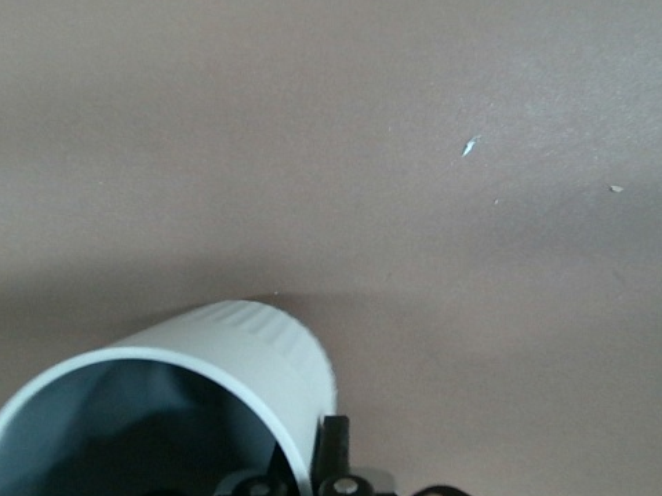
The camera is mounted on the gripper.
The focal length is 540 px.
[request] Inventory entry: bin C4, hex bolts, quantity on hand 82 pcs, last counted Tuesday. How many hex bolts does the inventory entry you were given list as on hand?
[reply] 82 pcs
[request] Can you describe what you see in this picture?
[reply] A white, hollow cylindrical object with a ridged far end sits at the lower left beside some black gripper parts, over a plain brownish surface with a few tiny pale scraps on it.
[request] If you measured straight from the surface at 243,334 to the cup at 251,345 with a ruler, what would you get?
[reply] 0.3 in
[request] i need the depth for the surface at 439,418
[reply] 9.0 in
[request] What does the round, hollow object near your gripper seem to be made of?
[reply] White plastic, it seems
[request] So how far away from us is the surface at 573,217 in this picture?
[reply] 8.6 in
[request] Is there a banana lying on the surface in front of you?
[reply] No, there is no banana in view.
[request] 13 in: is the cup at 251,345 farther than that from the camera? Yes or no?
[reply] no
